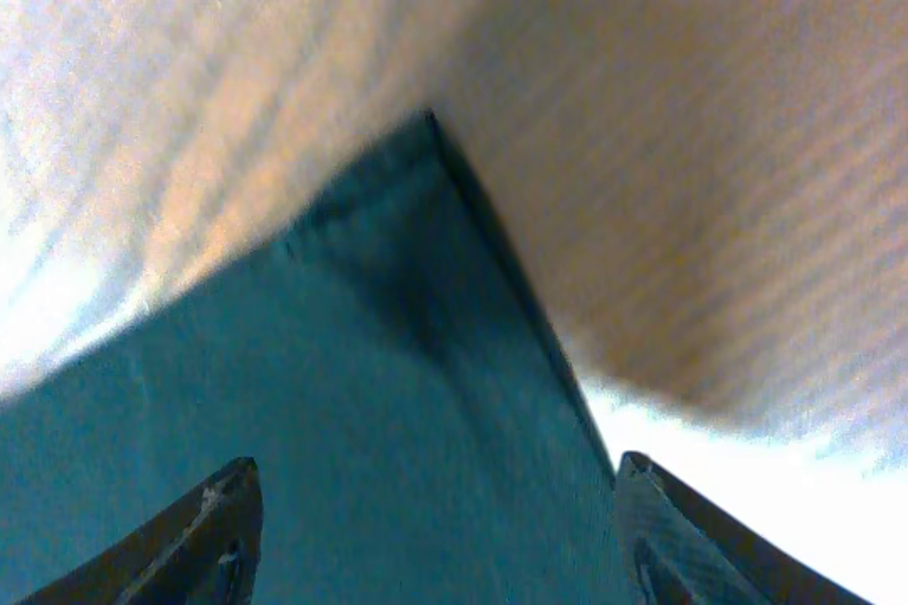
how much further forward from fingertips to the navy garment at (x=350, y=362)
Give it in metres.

around 0.060 m

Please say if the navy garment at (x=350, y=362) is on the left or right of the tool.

left

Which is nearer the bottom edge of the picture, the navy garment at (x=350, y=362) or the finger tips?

the finger tips

